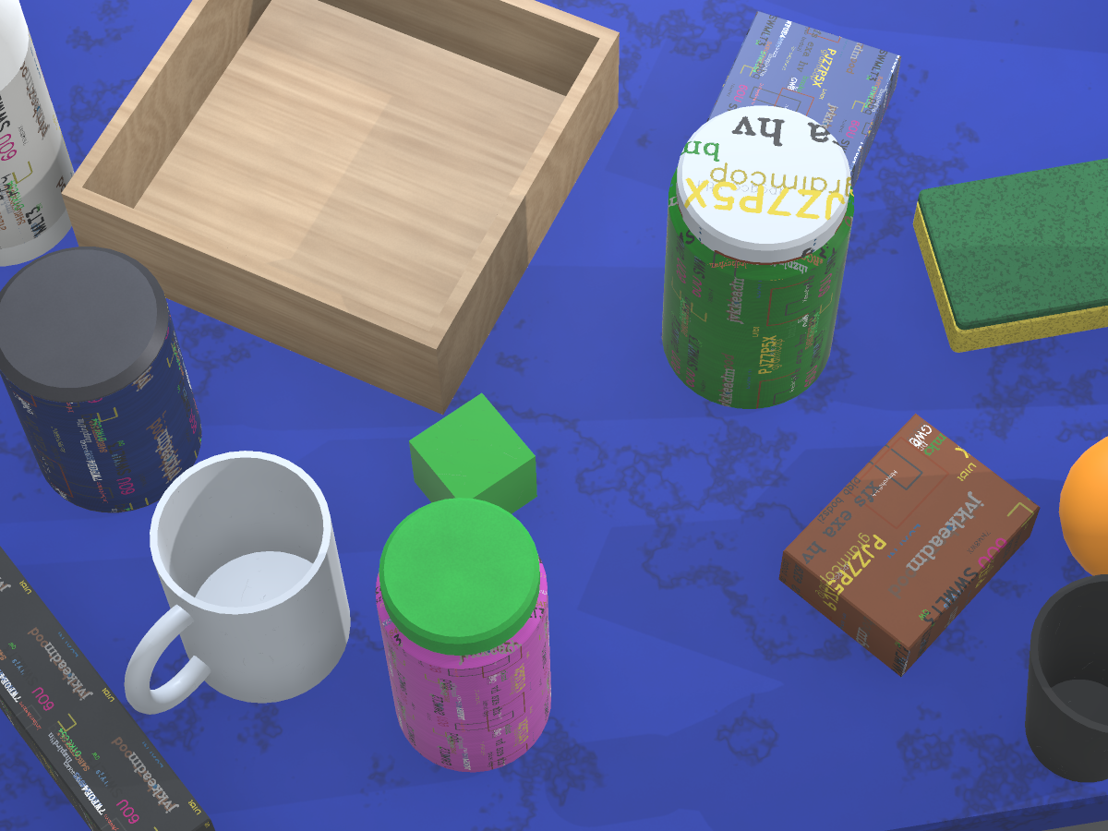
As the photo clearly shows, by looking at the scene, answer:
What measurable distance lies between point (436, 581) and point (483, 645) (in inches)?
1.18

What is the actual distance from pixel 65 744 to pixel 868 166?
46.3cm

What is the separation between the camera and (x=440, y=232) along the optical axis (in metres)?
1.18

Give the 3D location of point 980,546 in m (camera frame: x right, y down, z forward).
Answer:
(0.180, 0.055, 1.069)

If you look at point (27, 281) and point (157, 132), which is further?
point (157, 132)

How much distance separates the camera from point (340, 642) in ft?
3.51

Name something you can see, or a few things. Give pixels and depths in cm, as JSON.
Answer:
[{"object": "mug", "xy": [238, 560], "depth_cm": 109.9}, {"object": "block", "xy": [475, 459], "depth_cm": 108.2}]

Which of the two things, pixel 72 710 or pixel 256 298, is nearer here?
pixel 72 710

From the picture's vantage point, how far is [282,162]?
1.20 meters

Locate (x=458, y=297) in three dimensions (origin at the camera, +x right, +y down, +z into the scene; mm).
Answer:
(-41, -51, 1097)

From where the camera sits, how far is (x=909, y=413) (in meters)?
1.13

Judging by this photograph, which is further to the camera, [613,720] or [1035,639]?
[613,720]

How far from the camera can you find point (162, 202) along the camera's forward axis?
118.9 centimetres

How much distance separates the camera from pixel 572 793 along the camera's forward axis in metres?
1.05

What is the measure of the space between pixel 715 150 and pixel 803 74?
0.17 m

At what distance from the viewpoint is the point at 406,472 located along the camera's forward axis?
1123mm

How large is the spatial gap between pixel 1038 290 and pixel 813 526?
159mm

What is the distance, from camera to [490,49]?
1.21m
